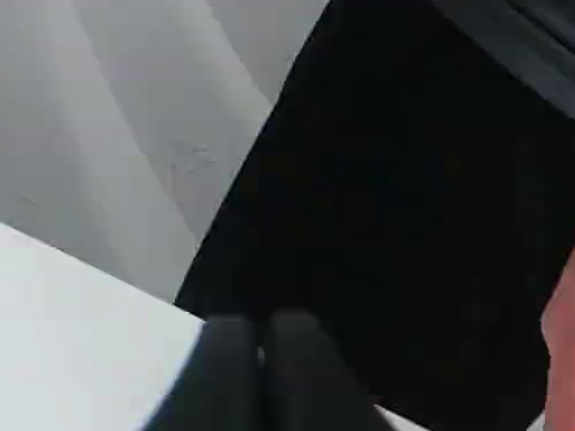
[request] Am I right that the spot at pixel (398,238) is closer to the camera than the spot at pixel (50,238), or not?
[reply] Yes
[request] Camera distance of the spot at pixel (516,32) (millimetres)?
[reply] 741 mm
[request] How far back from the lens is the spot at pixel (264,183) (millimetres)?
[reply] 888 mm
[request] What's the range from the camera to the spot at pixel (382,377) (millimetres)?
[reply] 866 mm
